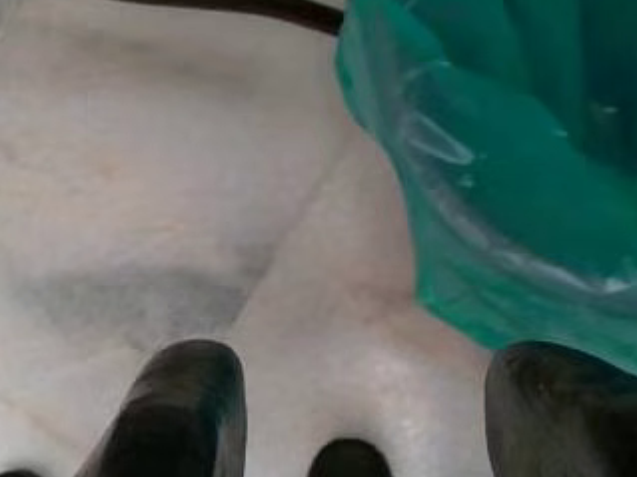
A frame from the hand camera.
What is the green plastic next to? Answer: The green plastic is next to the dark gripper finger at the lower right.
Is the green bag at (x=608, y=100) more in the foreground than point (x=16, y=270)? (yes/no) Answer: Yes
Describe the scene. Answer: The view looks down on a pale, smooth surface with grey and brownish stains and a faint diagonal line. A shiny, translucent green plastic bag or liner fills the upper right, and a dark strip runs along the top edge. Dark, rounded gripper parts show at the bottom.
